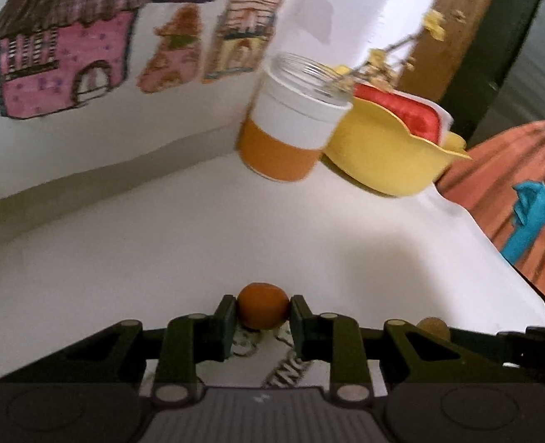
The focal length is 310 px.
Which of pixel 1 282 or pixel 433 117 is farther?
pixel 433 117

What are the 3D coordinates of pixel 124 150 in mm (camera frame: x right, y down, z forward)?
(-91, -44, 172)

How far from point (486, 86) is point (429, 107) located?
406mm

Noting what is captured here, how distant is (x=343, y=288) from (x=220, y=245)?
0.310ft

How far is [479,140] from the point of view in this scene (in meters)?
0.561

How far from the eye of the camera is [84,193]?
0.177m

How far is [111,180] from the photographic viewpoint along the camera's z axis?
19.2 centimetres

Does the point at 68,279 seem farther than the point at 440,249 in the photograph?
No

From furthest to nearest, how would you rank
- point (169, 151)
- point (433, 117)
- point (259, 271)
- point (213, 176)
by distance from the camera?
point (433, 117), point (213, 176), point (169, 151), point (259, 271)

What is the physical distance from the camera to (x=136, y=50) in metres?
0.134

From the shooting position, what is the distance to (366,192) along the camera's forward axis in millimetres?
350

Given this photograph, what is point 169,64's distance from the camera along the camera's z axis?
15.9 cm

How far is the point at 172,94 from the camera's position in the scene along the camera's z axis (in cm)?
18.0

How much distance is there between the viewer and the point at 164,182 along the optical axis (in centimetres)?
22.8

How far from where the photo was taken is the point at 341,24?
31.7cm

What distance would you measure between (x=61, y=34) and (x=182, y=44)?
0.250ft

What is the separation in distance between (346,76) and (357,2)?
0.159 meters

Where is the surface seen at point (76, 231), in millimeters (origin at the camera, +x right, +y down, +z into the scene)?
(-121, 6, 164)

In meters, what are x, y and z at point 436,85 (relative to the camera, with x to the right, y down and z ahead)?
(0.254, -0.212, 0.397)

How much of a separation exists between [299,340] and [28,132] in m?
0.158

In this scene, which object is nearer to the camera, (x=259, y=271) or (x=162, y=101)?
(x=162, y=101)

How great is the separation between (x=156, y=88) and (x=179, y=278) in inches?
4.52

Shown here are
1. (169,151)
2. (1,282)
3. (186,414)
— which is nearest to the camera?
(186,414)
